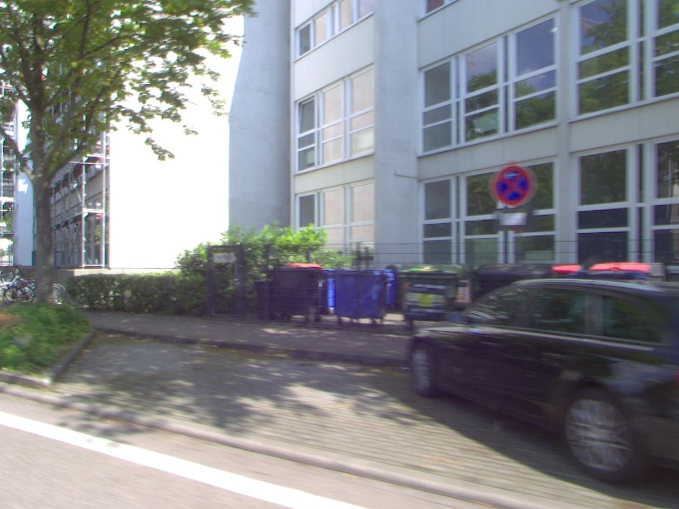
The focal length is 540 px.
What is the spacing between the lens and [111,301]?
16241 mm

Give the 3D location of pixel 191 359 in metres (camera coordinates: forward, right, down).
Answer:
(9.18, -2.57, 1.76)

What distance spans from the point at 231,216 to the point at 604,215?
14059 mm

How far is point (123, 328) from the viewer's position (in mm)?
12389

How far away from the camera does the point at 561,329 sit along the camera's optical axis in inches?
202

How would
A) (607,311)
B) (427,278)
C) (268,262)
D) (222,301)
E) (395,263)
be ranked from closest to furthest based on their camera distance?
(607,311)
(427,278)
(268,262)
(222,301)
(395,263)

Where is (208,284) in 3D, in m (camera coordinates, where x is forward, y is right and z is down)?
(14.39, -3.54, 0.77)

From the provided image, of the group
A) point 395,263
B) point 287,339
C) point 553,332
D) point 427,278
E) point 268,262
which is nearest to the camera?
point 553,332

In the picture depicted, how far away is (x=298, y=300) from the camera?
1301 cm

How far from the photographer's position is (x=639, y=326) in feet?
14.3

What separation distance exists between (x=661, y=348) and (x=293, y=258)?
42.5ft

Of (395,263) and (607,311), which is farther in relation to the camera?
(395,263)

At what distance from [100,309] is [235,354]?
9.10m

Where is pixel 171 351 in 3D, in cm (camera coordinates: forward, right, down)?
(1003, -320, 177)

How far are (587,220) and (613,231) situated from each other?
71cm

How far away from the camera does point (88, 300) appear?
16784 mm

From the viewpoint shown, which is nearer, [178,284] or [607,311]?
[607,311]

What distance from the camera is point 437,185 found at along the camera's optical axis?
19404mm

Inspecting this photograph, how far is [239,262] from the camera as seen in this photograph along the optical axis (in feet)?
51.4

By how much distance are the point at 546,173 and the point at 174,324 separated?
1192 centimetres

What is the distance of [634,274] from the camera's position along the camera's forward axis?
984 centimetres

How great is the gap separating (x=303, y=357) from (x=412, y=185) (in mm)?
10267

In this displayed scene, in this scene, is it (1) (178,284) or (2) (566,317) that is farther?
(1) (178,284)
